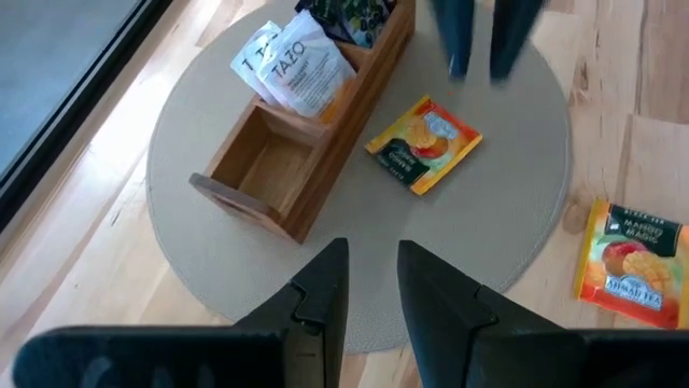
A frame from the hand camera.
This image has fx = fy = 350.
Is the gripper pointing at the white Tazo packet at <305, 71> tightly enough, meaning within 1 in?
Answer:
no
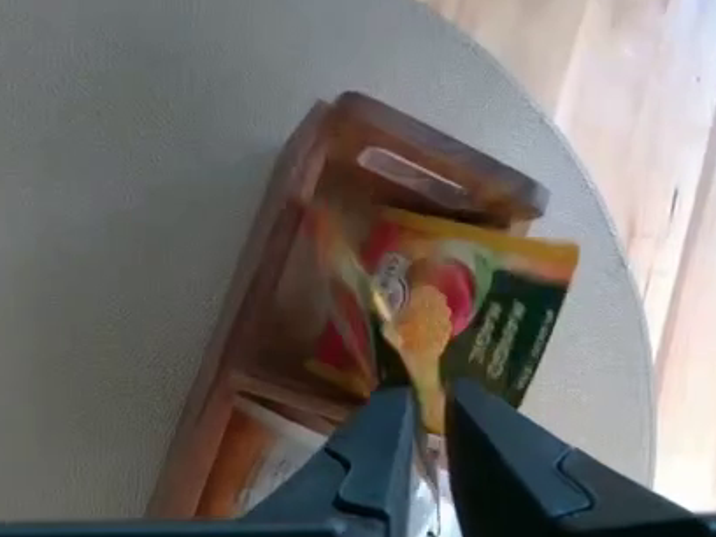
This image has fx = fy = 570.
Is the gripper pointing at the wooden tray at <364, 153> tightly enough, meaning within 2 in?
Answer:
yes
